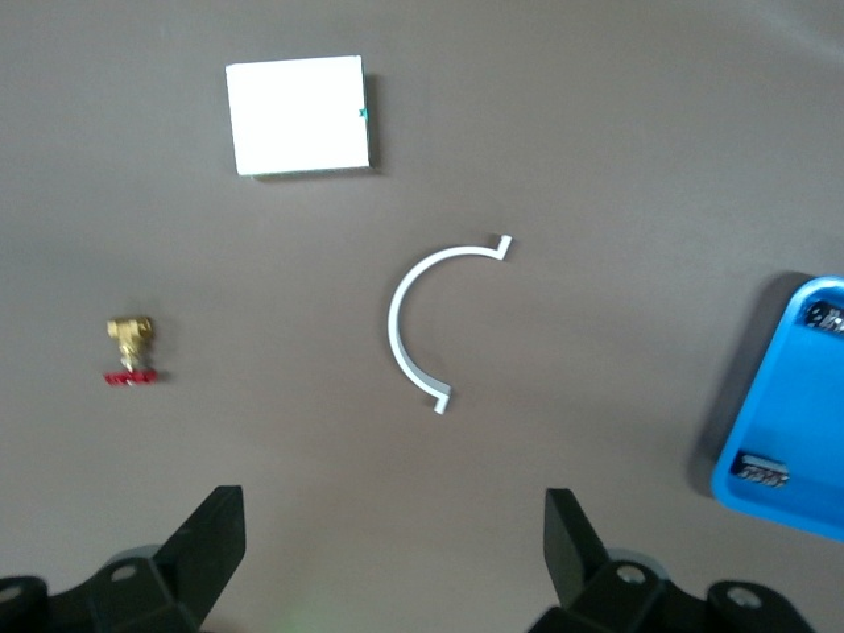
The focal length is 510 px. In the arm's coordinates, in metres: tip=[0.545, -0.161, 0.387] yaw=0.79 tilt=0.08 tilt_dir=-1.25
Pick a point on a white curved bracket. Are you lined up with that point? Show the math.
White curved bracket: pixel (420, 379)
Going straight down, the gripper lands at: (430, 320)
Offset right in the image ≈ -0.011 m
Offset up in the image ≈ -0.059 m
Image right, in the arm's axes = (cos(yaw), sin(yaw)) = (cos(0.79), sin(0.79)) = (0.704, 0.710)
Image up, in the arm's axes = (-sin(yaw), cos(yaw)) = (-0.710, 0.704)
Move = offset right * image right + offset up * image up = -0.011 * (0.704, 0.710) + (-0.059) * (-0.710, 0.704) = (0.034, -0.049) m
New position = tip + move = (0.545, -0.161) + (0.034, -0.049) = (0.579, -0.210) m
Length of the move = sqrt(0.034^2 + (-0.049)^2) = 0.060 m
Lined up (within 0.02 m)? 0.060 >= 0.02, so no
